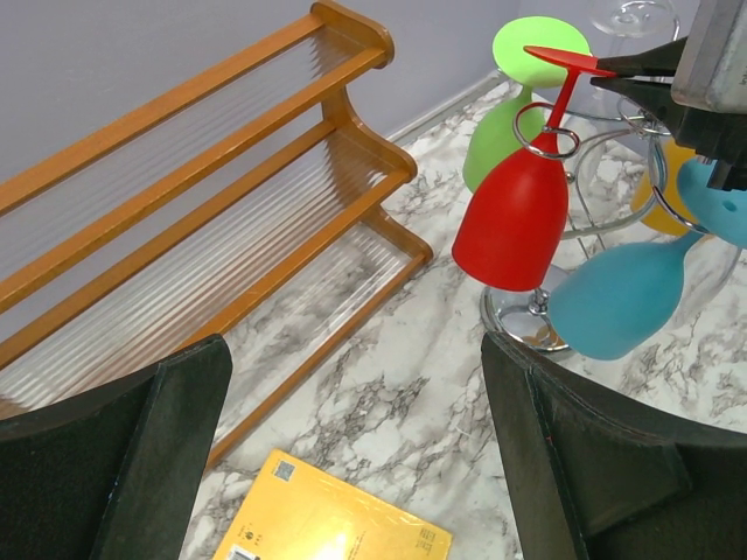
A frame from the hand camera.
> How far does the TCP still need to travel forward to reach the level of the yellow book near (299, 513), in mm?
43 mm more.
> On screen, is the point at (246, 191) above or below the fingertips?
The point at (246, 191) appears above the fingertips in the shot.
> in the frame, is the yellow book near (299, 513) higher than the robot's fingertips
No.
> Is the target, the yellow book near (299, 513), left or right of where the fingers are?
Should be left.
